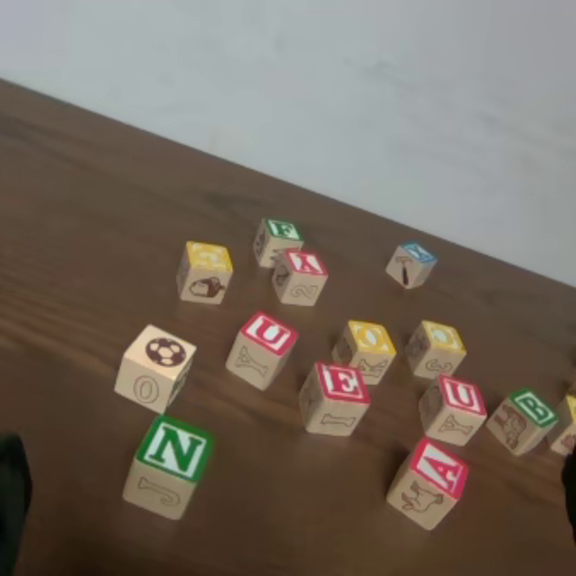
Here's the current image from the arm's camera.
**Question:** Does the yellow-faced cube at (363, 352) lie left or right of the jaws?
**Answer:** Right

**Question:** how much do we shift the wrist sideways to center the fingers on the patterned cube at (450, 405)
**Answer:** Right by 9.9 cm

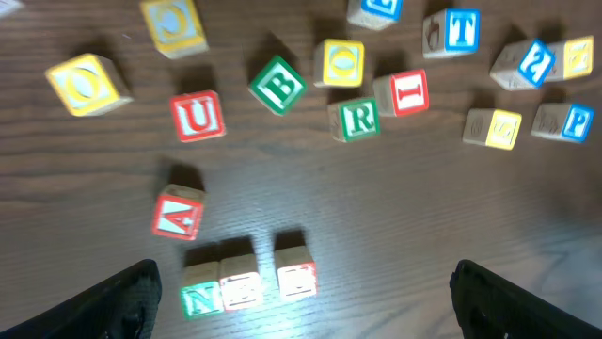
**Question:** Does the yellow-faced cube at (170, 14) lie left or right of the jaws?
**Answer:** Left

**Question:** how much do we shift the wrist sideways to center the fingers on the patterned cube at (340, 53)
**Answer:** Right by 2.6 cm

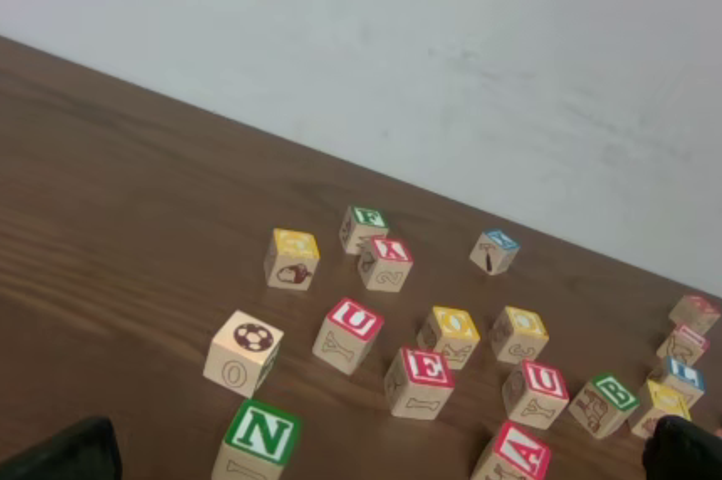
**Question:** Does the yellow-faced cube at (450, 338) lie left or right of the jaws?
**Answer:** Right

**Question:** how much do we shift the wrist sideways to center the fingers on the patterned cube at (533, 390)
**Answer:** Right by 9.9 cm

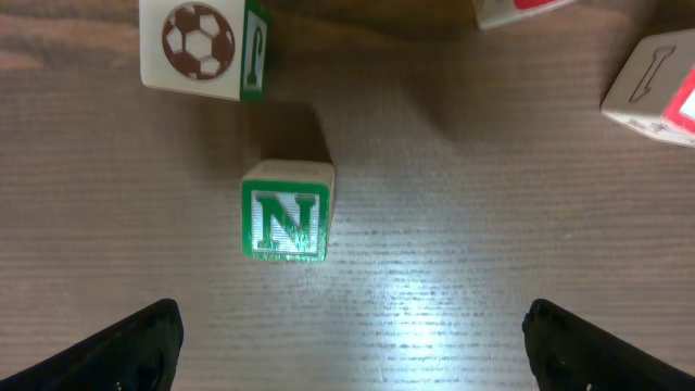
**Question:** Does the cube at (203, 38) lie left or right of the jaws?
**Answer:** Left

